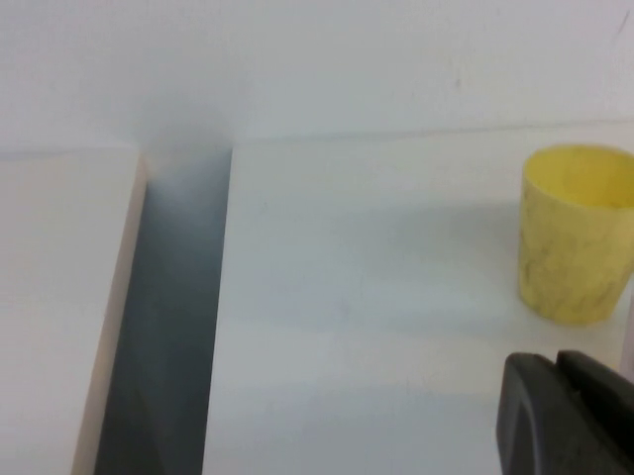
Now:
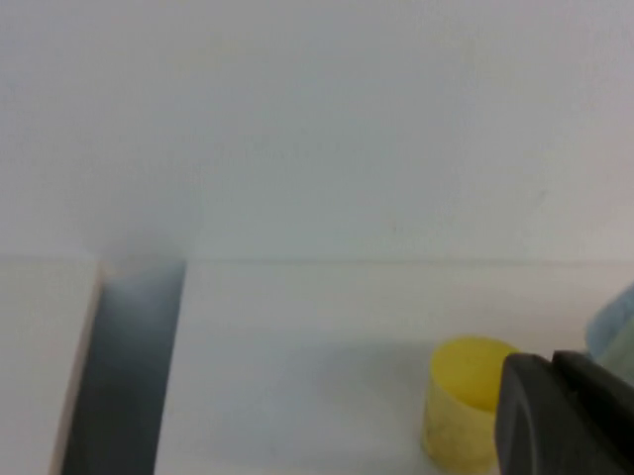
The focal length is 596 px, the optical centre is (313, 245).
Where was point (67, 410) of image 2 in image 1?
[115, 272]
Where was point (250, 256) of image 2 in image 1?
[300, 133]
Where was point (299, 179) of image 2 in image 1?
[349, 29]
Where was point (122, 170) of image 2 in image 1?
[156, 33]
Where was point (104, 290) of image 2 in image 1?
[149, 183]
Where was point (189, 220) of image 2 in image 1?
[232, 91]
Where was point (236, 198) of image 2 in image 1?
[281, 59]
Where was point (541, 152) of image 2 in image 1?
out of view
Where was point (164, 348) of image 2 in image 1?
[217, 250]
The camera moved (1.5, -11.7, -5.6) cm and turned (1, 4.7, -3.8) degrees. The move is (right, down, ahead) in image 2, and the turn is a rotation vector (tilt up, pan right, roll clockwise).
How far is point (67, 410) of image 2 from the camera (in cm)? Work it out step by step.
Match in image 1: (115, 272)
Lens distortion: small
With the camera's turn undone = (115, 272) rotated by (-1, -4.7, 3.8) degrees = (57, 268)
Disparity in y = 268 − 410 = -142 px
Pixels from centre = 268 − 245 = 23 px
Depth = (focal length × move down − pixels from centre × move ahead) ÷ disparity = (596 × (-11.7) − 23 × (-5.6)) ÷ (-142) = (-6973.2 − (-128.8)) ÷ (-142) = -6844.4 ÷ (-142) = 48.2 cm
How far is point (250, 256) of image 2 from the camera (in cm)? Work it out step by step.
Match in image 1: (300, 133)
Lens distortion: small
With the camera's turn undone = (300, 133) rotated by (-1, -4.7, 3.8) degrees = (258, 141)
Disparity in y = 141 − 256 = -115 px
Pixels from centre = 141 − 245 = -104 px
Depth = (focal length × move down − pixels from centre × move ahead) ÷ disparity = (596 × (-11.7) − (-104) × (-5.6)) ÷ (-115) = (-6973.2 − 582.4) ÷ (-115) = -7555.6 ÷ (-115) = 65.7 cm
